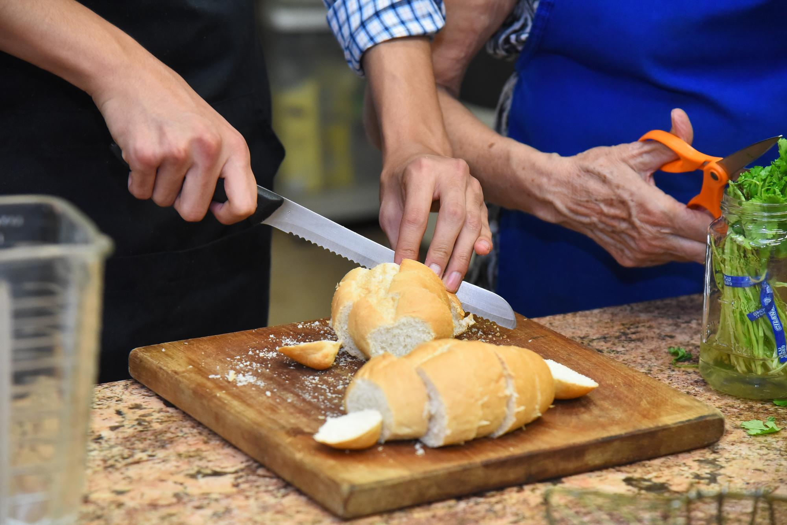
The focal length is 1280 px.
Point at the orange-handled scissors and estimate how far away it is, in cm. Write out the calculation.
Position in the image: (709, 166)
Endpoints: (640, 139), (758, 158)
Apparent span = √((758 - 640)² + (158 - 139)²) = 120 px
True span ≈ 9.7 cm
Depth = focal length · true span / apparent span = 1280 · 9.7 / 120 = 103.5 cm
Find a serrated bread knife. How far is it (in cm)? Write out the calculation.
Position in the image: (351, 244)
Endpoints: (112, 143), (515, 320)
Apparent span = √((515 - 112)² + (320 - 143)²) = 440 px
True span ≈ 36.1 cm
Depth = focal length · true span / apparent span = 1280 · 36.1 / 440 = 105.0 cm
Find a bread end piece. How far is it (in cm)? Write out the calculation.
Position in the image: (351, 430)
Endpoints: (314, 438), (381, 424)
Apparent span = √((381 - 314)² + (438 - 424)²) = 68 px
True span ≈ 4.3 cm
Depth = focal length · true span / apparent span = 1280 · 4.3 / 68 = 80.9 cm
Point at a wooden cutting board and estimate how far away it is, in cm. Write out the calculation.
Position in the image: (407, 467)
Endpoints: (133, 373), (719, 434)
Apparent span = √((719 - 133)² + (434 - 373)²) = 589 px
True span ≈ 39.4 cm
Depth = focal length · true span / apparent span = 1280 · 39.4 / 589 = 85.6 cm
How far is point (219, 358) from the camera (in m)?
0.951
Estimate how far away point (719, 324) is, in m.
0.944
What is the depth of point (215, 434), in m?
0.867
